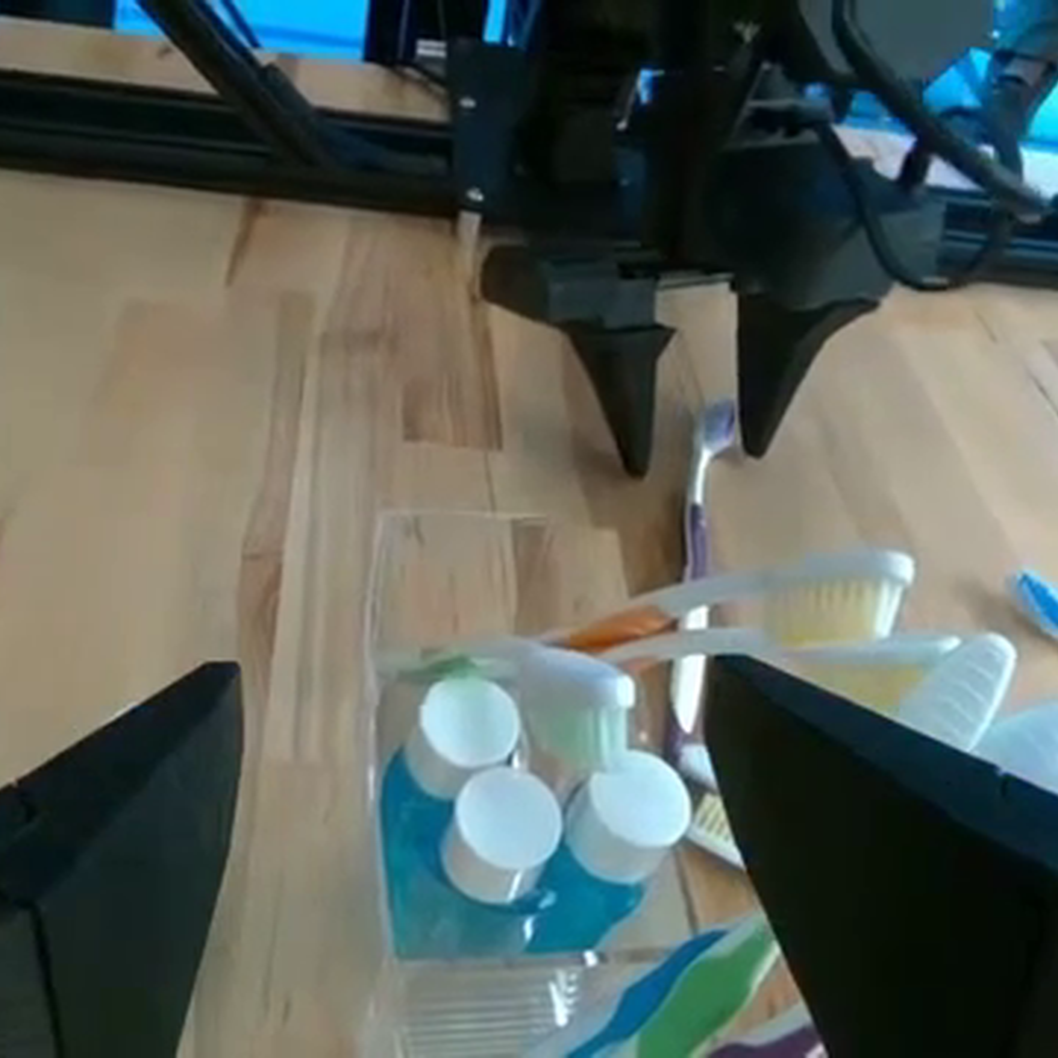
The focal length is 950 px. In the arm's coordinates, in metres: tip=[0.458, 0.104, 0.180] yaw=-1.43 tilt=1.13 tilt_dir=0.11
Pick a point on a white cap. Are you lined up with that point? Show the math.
White cap: pixel (504, 833)
Going straight down, the gripper lands: below the image
Offset right in the image: about 0.017 m
Offset up in the image: about 0.028 m
Image right, in the arm's axes = (cos(yaw), sin(yaw)) = (cos(-1.43), sin(-1.43)) = (0.140, -0.990)
Image up, in the arm's axes = (-sin(yaw), cos(yaw)) = (0.990, 0.140)
Move = offset right * image right + offset up * image up = 0.017 * (0.140, -0.990) + 0.028 * (0.990, 0.140) = (0.030, -0.013) m
New position = tip + move = (0.458, 0.104) + (0.030, -0.013) = (0.488, 0.091) m
Distance to move = sqrt(0.030^2 + (-0.013)^2) = 0.033 m
Lined up (within 0.02 m)? 0.033 >= 0.02, so no
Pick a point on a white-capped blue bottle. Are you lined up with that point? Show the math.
White-capped blue bottle: pixel (627, 812)
Going straight down, the gripper lands: below the image
Offset right in the image: about 0.044 m
Offset up in the image: about 0.034 m
Image right, in the arm's axes = (cos(yaw), sin(yaw)) = (cos(-1.43), sin(-1.43)) = (0.140, -0.990)
Image up, in the arm's axes = (-sin(yaw), cos(yaw)) = (0.990, 0.140)
Move = offset right * image right + offset up * image up = 0.044 * (0.140, -0.990) + 0.034 * (0.990, 0.140) = (0.040, -0.039) m
New position = tip + move = (0.458, 0.104) + (0.040, -0.039) = (0.498, 0.065) m
Distance to move = sqrt(0.040^2 + (-0.039)^2) = 0.056 m
Lined up (within 0.02 m)? 0.056 >= 0.02, so no
